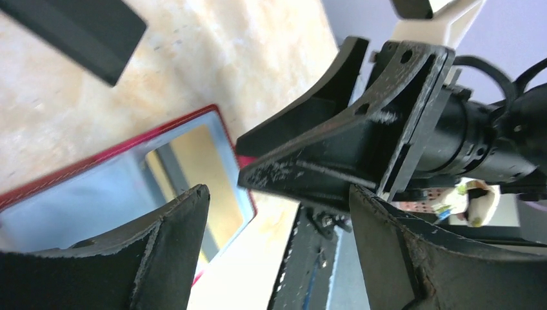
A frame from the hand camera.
### Tell me the distance between the camera and point column 512, row 31. Don't use digits.
nineteen inches

### Point column 389, row 152 further away than point column 520, row 22? Answer yes or no.
no

### Give an estimate of the distance between point column 512, row 31 and point column 260, row 106. Don't use digits.
twenty inches

### How much depth separates point column 23, row 101 from point column 260, row 106? Don't use digits.
six inches

### If I'm looking through this camera, how far away is point column 532, row 140? Don't use digits.
six inches

### What distance is there between point column 532, row 140 and point column 23, row 101? Don't use digits.
ten inches

